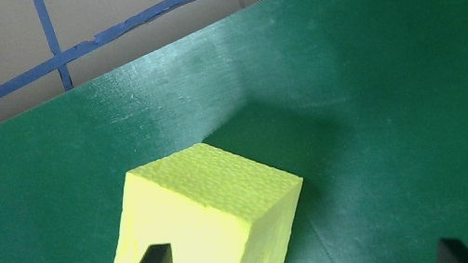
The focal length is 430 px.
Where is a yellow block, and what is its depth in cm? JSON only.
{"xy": [207, 229], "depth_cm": 16.8}
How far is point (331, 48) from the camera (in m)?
0.198
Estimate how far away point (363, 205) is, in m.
0.201
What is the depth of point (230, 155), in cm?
22.1
